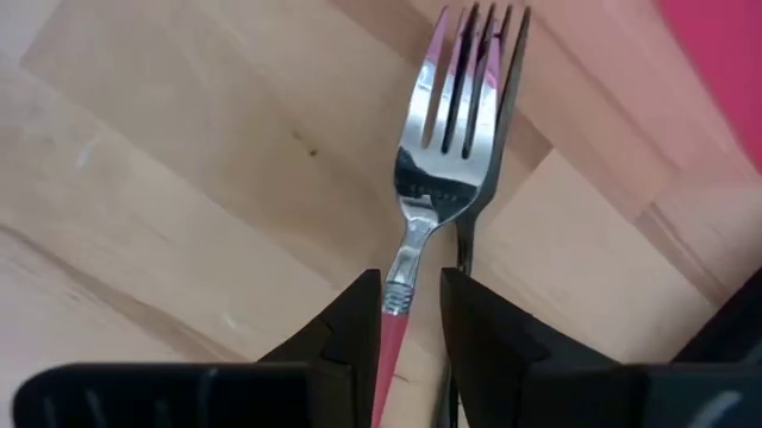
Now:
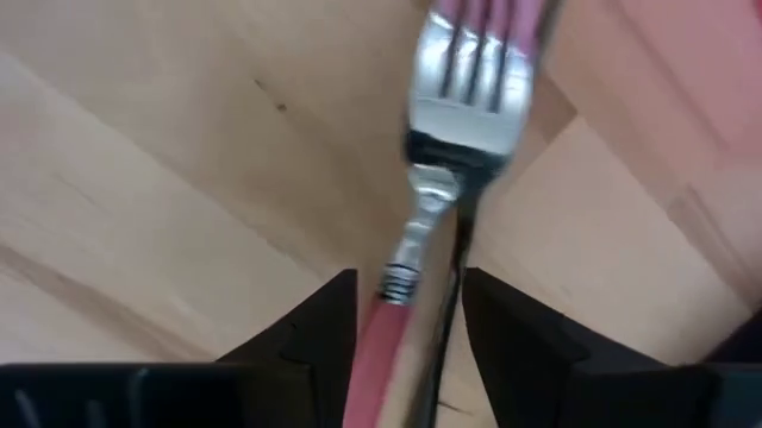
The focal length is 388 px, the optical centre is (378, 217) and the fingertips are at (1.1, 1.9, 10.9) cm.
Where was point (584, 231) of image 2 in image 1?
[566, 244]
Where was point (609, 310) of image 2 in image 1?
[591, 312]
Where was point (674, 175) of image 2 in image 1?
[637, 195]
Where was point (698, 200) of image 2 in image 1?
[660, 216]
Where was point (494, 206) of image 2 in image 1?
[489, 225]
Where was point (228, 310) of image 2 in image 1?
[265, 321]
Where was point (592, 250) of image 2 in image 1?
[574, 259]
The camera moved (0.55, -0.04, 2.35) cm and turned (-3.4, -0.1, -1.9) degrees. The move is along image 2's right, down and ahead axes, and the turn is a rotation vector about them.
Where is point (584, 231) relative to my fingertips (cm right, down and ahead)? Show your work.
Same point in image 1: (566, 244)
Lens distortion: small
With the camera's turn undone = (566, 244) rotated by (3.4, 0.1, 1.9) degrees = (566, 227)
Parallax in x = 566 - 584 = -18 px
Pixels from centre = 566 - 378 = 188 px
Depth = (focal length × move right - pixels from centre × move ahead) / parallax = (388 × 0.55 - 188 × 2.35) / (-18) = (213.4 - 441.8) / (-18) = -228.4 / (-18) = 12.7 cm
Right of the camera = (x - centre x) × depth / focal length = (584 - 378) × 12.7 / 388 = 6.7 cm
Down from the camera = (y - centre y) × depth / focal length = (231 - 217) × 12.7 / 388 = 0.5 cm
Offset = (right, down, depth) - fingertips = (6.7, 0.5, 12.7) - (1.1, 1.9, 10.9) = (5.6, -1.4, 1.8) cm
Would closing now pinch that exact spot? no
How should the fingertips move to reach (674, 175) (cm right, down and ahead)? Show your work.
Same point in image 1: (637, 195)
Lens distortion: small
With the camera's turn undone = (637, 195) rotated by (3.4, 0.1, 1.9) degrees = (640, 180)
Parallax in x = 640 - 674 = -34 px
Pixels from centre = 640 - 378 = 262 px
Depth = (focal length × move right - pixels from centre × move ahead) / parallax = (388 × 0.55 - 262 × 2.35) / (-34) = (213.4 - 615.7) / (-34) = -402.3 / (-34) = 11.8 cm
Right of the camera = (x - centre x) × depth / focal length = (674 - 378) × 11.8 / 388 = 9.0 cm
Down from the camera = (y - centre y) × depth / focal length = (175 - 217) × 11.8 / 388 = -1.3 cm
Offset = (right, down, depth) - fingertips = (9.0, -1.3, 11.8) - (1.1, 1.9, 10.9) = (7.9, -3.2, 0.9) cm
Would closing now pinch that exact spot? no
